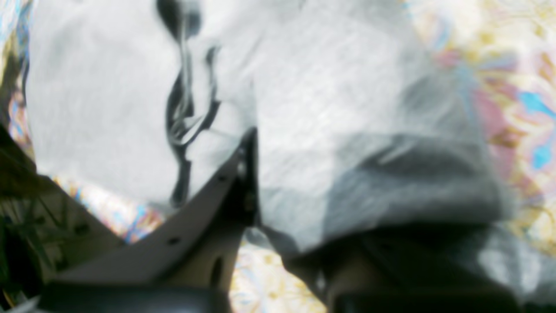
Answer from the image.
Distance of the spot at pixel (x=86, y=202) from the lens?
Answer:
It's roughly 0.273m from the lens.
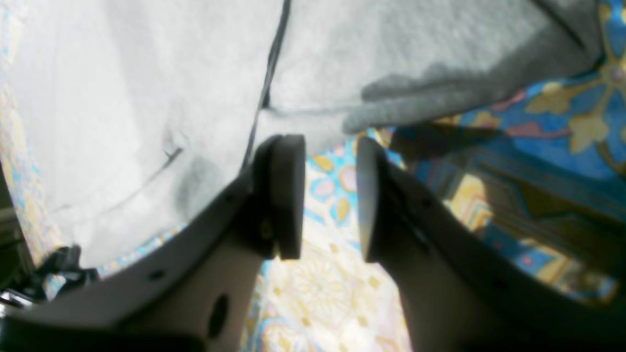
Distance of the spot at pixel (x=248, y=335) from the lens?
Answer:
It's roughly 0.283m from the lens.
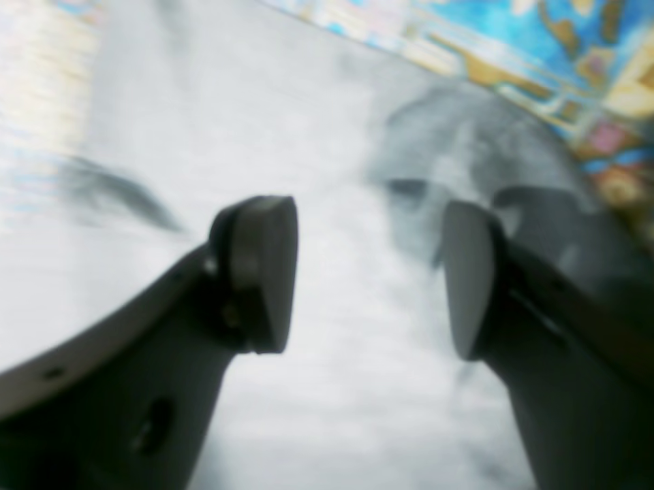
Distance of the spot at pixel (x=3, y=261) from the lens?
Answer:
It's roughly 0.334m from the lens.
